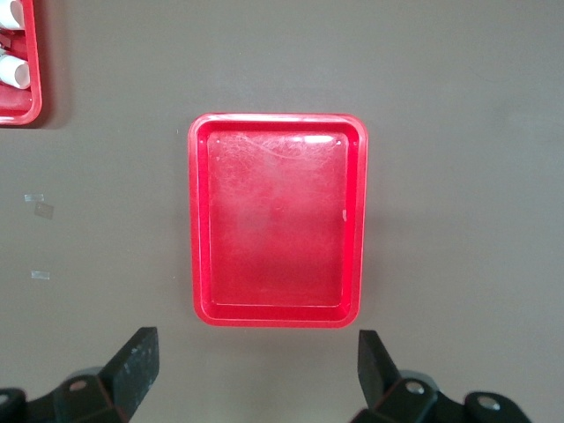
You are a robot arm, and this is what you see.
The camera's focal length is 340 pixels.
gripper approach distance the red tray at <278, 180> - 15 in
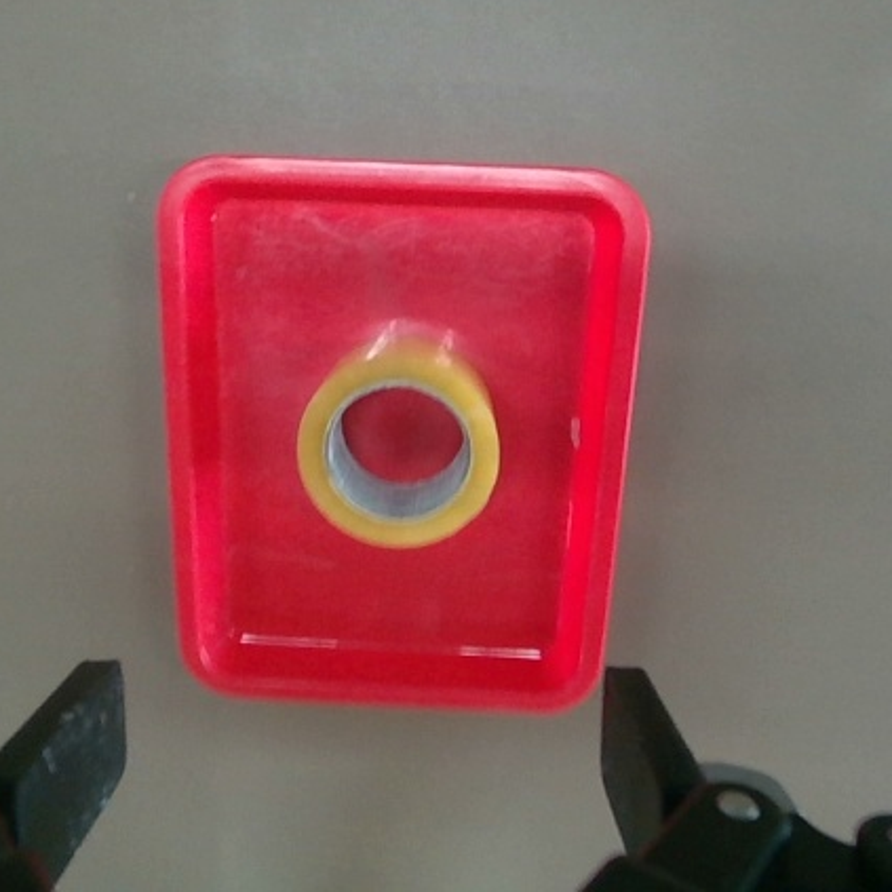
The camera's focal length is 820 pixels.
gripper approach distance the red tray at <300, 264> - 13 in
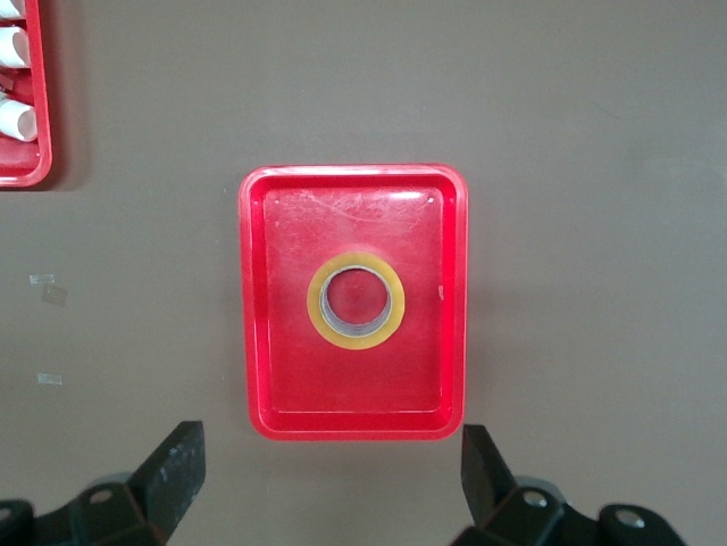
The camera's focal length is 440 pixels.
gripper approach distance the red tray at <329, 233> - 15 in
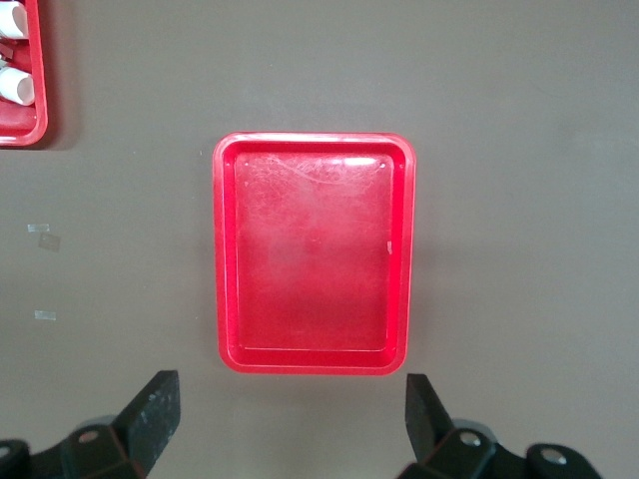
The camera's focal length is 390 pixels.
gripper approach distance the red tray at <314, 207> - 15 in
